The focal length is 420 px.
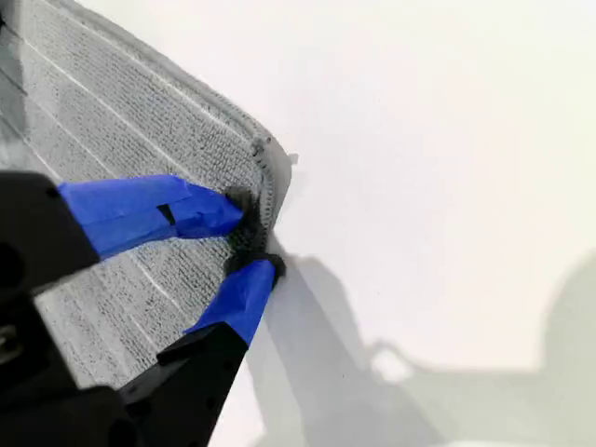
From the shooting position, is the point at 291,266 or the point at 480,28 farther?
the point at 291,266

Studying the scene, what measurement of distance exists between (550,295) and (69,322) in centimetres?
22.1

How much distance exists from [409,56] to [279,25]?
47 millimetres

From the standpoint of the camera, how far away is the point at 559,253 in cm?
9.8

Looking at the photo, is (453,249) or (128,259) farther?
(128,259)

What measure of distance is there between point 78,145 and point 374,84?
153mm

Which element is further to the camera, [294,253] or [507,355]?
[294,253]

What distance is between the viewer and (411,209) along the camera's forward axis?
0.117 metres

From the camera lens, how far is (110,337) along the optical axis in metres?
0.201

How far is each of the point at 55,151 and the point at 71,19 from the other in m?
0.064

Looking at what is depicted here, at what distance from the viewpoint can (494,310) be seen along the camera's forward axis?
0.107m

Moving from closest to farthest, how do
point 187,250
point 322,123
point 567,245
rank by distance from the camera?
point 567,245
point 322,123
point 187,250

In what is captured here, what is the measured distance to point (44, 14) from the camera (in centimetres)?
21.0

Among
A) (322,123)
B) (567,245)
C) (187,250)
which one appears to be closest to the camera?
(567,245)

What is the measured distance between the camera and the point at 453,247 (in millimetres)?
111

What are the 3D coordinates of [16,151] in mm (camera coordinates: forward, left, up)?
(237, 160, 40)

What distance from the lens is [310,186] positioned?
0.135 metres

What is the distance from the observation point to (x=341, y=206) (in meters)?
0.130

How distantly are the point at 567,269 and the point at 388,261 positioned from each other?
44 mm

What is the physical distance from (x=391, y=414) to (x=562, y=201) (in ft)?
0.253

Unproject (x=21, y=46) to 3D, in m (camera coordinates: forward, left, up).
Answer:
(0.226, 0.151, 0.095)

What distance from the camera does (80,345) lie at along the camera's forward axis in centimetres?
21.7

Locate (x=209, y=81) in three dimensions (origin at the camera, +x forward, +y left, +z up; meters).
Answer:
(0.157, 0.034, 0.052)
